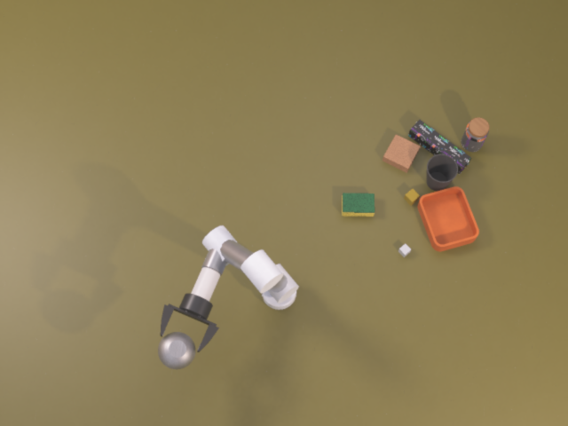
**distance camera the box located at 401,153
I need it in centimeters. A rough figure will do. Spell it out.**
Two hundred fifty-five centimetres.

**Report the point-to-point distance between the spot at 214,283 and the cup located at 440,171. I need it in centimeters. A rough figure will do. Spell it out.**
Seventy-seven centimetres.

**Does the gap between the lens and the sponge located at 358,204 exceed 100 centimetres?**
Yes.

